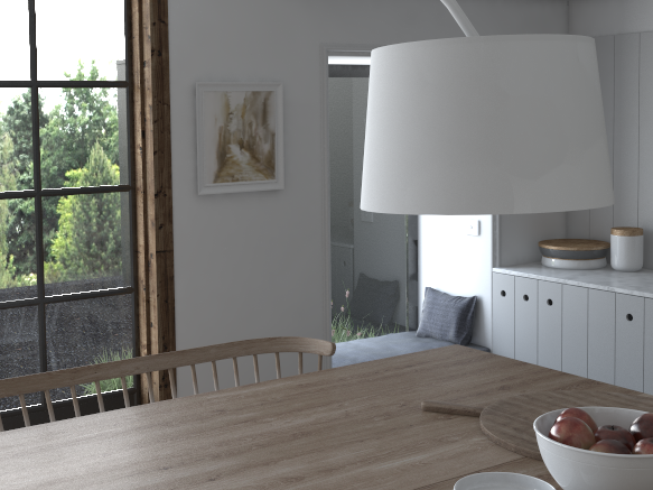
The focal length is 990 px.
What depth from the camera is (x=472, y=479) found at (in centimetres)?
219

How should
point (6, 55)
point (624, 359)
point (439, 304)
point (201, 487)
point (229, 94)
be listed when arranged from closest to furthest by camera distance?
point (201, 487), point (6, 55), point (229, 94), point (624, 359), point (439, 304)

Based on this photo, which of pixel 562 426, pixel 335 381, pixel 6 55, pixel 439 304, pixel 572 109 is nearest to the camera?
pixel 572 109

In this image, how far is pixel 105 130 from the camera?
158 inches

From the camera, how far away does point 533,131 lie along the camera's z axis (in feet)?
5.27

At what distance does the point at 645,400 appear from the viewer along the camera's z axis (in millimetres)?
2779

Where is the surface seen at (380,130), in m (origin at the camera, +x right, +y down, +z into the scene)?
(0.09, -0.20, 1.72)

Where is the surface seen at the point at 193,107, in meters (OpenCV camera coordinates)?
(-0.56, -0.58, 4.09)

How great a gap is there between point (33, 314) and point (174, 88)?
1.08m

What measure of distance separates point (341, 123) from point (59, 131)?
1814 mm

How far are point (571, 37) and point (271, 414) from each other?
1.46m

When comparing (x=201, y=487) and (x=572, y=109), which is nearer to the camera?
(x=572, y=109)

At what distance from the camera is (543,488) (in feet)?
7.06

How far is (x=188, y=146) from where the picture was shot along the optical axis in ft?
13.4

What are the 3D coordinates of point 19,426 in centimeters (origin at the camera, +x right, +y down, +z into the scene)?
(-122, 72, 394)

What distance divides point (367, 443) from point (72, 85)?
83.9 inches

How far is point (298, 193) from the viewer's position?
14.6 ft

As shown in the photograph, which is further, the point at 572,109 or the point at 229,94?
the point at 229,94

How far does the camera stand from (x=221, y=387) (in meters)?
4.31

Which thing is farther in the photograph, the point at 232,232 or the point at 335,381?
the point at 232,232

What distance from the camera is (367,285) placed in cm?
551

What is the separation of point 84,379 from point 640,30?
3423 millimetres

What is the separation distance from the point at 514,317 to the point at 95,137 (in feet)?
7.74
